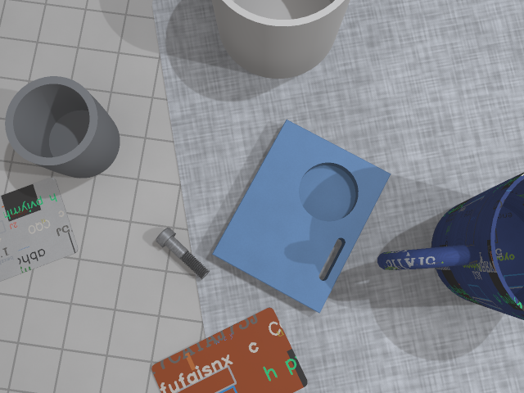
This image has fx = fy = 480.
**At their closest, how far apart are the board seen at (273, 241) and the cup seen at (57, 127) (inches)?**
3.5

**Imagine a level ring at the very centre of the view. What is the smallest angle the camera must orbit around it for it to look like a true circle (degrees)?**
8

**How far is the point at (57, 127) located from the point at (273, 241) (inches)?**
6.4

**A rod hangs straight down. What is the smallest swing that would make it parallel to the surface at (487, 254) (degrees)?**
3

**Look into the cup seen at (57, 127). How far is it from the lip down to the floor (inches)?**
1.7

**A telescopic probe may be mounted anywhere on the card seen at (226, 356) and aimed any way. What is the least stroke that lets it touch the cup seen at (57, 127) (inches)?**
5.0

